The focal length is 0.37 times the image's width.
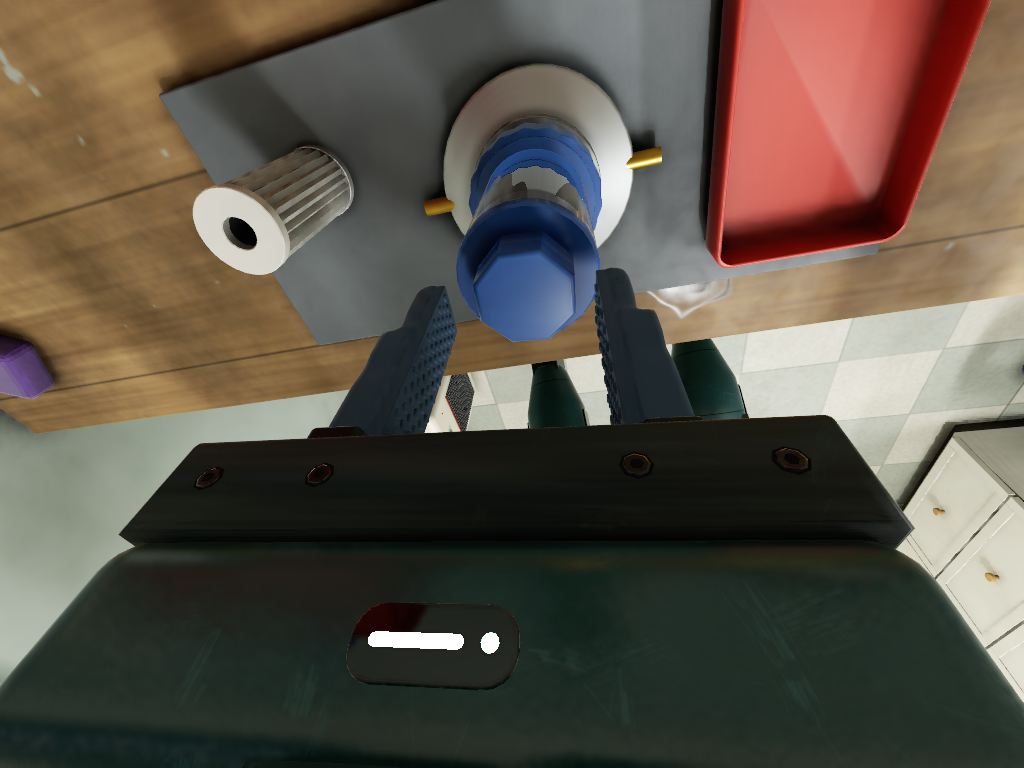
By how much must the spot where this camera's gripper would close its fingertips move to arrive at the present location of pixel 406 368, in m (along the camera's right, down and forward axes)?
(-0.032, 0.026, -0.040)

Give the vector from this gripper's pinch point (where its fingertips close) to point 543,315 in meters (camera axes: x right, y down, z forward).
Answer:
(0.008, 0.004, 0.004)

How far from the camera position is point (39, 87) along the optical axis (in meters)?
0.274

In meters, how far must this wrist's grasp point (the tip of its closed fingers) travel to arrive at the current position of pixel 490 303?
0.012

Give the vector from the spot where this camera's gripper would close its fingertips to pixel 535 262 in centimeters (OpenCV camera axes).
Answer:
(0.4, -1.2, -0.9)

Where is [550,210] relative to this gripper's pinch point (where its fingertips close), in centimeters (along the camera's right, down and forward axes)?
(1.0, -3.2, -0.4)

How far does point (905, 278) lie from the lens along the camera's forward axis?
0.315 m

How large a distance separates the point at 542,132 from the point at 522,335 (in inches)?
4.85

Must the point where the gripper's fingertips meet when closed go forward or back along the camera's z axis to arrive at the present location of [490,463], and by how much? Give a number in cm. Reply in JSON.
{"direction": "back", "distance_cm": 8.6}

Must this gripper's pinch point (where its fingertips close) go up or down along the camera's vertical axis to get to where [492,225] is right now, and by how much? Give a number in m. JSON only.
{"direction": "up", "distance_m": 0.029}

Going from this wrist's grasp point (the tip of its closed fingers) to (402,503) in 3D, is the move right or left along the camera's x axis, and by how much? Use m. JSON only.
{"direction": "left", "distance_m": 0.020}

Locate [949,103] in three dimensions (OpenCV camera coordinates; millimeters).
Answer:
(227, -146, 212)

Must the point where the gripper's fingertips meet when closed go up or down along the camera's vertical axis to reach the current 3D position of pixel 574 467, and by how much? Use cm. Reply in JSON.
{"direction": "down", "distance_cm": 4.2}

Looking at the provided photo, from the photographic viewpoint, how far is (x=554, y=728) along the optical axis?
3.8 centimetres

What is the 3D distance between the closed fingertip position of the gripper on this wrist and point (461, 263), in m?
0.032

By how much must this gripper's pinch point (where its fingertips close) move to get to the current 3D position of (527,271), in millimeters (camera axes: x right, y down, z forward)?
(2, -9, -7)

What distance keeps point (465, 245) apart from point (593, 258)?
0.049 meters

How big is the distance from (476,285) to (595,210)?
124mm

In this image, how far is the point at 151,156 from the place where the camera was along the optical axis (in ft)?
0.977

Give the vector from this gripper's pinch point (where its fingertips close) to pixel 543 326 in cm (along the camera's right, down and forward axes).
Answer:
(0.8, 0.8, 0.7)
